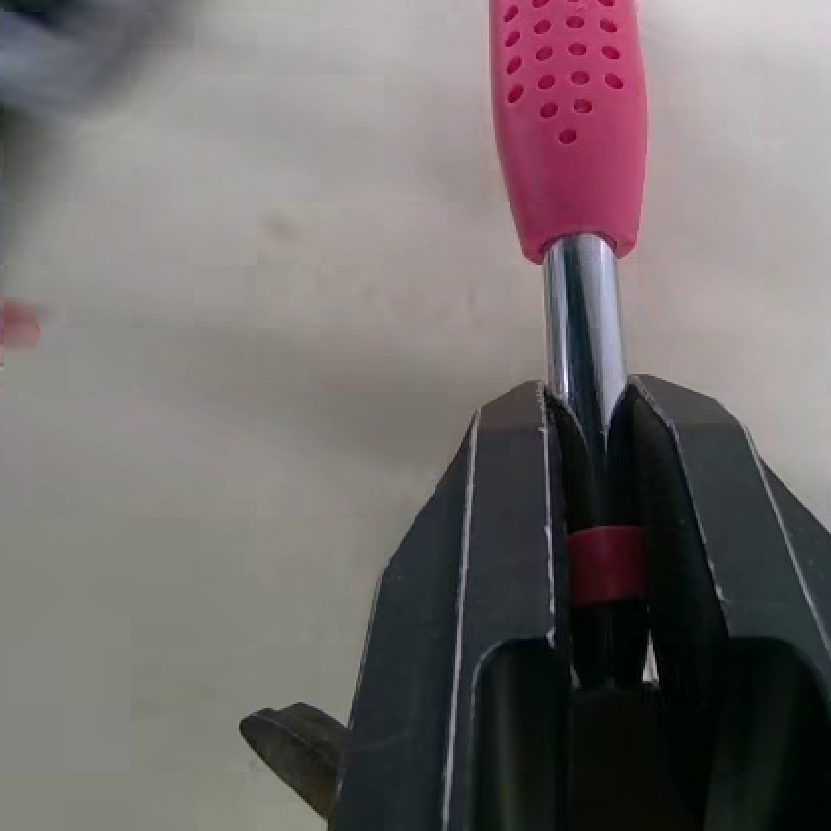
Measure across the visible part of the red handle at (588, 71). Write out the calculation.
Actual size ≈ 2.1 cm
Endpoints: (494, 75), (642, 69)
Apparent size = √((642 − 494)² + (75 − 69)²) = 148 px
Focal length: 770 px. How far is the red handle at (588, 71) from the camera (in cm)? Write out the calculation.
Distance = focal length × actual size ÷ apparent size = 770 × 2.1 ÷ 148 = 10.9 cm
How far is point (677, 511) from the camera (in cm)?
6.6
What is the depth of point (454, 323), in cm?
13.6
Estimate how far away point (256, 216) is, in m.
0.144
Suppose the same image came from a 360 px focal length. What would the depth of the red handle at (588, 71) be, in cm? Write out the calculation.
Distance = focal length × actual size ÷ apparent size = 360 × 2.1 ÷ 148 = 5.1 cm
